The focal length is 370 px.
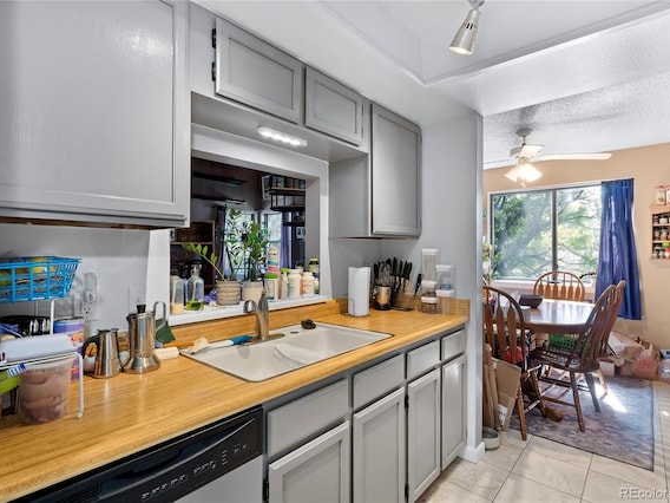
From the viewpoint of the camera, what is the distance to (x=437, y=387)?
79.9 inches

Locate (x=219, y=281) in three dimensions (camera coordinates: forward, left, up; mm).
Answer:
(1838, 574, -150)

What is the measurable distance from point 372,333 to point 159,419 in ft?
3.69

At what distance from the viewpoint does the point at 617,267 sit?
423 centimetres

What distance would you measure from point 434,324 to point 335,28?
1.51 meters

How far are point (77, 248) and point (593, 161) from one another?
5.07 metres

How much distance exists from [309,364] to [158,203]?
2.49 ft

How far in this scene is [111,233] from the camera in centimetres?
132

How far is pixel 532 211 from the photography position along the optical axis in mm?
5060

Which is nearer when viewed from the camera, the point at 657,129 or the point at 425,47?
the point at 425,47

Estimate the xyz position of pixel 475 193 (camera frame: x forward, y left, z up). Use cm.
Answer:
(235, -86, 36)

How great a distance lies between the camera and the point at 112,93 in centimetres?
104

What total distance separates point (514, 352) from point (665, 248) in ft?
8.23

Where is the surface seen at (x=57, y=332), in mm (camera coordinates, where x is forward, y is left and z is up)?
(1102, 846, -246)

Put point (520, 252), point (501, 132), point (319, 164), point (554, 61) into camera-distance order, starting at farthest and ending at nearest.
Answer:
point (520, 252) → point (501, 132) → point (319, 164) → point (554, 61)

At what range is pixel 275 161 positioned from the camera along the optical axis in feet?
6.56

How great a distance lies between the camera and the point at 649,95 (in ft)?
9.07

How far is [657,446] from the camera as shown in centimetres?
258

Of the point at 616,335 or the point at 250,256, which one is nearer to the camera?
the point at 250,256

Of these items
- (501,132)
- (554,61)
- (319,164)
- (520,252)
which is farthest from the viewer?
(520,252)

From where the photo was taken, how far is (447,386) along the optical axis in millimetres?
2136

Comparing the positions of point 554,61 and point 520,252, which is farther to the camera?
point 520,252

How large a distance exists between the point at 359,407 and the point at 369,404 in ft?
0.24
